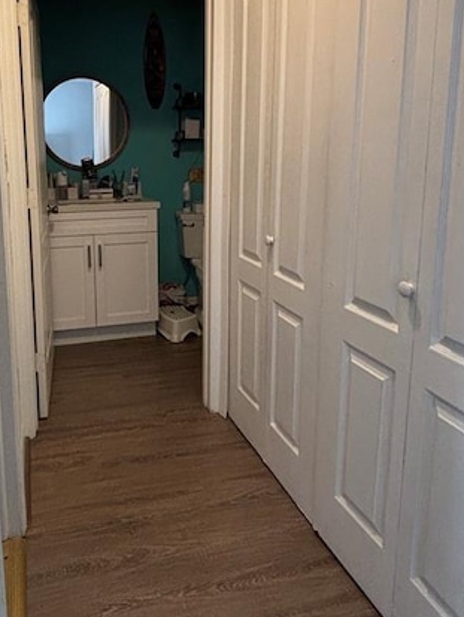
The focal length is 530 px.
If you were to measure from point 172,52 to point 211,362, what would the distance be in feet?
7.59

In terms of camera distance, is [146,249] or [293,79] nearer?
[293,79]

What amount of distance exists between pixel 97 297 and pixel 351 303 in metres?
2.14

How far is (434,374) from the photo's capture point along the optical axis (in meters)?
1.34

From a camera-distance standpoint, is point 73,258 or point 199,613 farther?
point 73,258

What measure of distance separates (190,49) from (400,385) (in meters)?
3.08

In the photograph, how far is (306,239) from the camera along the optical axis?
180 cm

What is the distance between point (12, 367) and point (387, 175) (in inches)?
53.2

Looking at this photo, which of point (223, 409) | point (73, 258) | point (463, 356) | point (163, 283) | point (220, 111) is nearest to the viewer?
point (463, 356)

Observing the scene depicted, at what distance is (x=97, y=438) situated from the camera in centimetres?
242

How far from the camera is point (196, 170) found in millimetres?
3859

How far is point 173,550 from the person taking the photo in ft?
6.04

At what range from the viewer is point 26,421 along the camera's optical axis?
2300 millimetres

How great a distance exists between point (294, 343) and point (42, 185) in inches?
61.2

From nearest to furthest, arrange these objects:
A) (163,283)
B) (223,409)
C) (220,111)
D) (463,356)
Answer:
(463,356)
(220,111)
(223,409)
(163,283)

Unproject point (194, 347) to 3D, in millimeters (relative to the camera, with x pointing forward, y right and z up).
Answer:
(3520, -267, -230)

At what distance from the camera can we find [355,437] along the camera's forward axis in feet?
5.55

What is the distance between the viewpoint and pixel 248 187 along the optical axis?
86.5 inches

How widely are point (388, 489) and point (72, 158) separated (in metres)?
2.90

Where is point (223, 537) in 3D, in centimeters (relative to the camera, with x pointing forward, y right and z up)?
(192, -5, -75)

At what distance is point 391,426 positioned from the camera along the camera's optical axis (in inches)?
60.3

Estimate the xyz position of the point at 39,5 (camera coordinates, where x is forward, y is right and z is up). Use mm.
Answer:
(3153, -1276, 2023)

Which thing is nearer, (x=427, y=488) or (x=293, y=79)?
(x=427, y=488)
